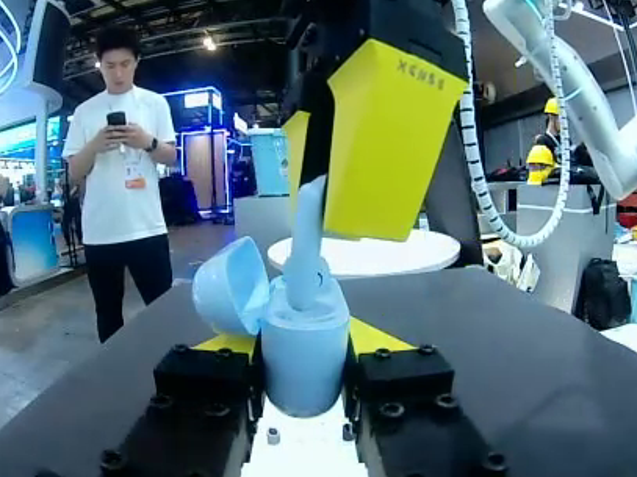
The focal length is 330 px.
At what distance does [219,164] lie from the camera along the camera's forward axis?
508.3cm

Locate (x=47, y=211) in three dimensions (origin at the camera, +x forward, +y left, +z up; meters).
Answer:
(2.347, 2.556, 0.156)

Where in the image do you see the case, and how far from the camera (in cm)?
(305, 337), 8.8 cm

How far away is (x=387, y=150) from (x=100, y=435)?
0.31 meters

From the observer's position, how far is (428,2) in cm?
5.7

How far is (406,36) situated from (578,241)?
2.13 meters

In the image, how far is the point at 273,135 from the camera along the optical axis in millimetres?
1435

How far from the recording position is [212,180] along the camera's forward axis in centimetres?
515.2

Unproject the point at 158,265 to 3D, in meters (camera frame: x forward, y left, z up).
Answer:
(1.137, 0.595, -0.114)

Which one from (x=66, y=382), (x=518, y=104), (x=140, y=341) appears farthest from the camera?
(x=518, y=104)

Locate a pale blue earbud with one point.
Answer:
[312, 232]

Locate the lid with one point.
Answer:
[229,285]

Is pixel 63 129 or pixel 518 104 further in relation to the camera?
pixel 63 129

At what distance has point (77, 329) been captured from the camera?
170.5 centimetres

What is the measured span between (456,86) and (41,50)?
3.51m

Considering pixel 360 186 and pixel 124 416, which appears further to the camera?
pixel 124 416

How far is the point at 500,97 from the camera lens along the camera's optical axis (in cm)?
453.5

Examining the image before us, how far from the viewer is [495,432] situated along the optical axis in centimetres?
21.2

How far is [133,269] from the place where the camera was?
1093mm

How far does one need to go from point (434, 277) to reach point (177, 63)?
681.8 centimetres
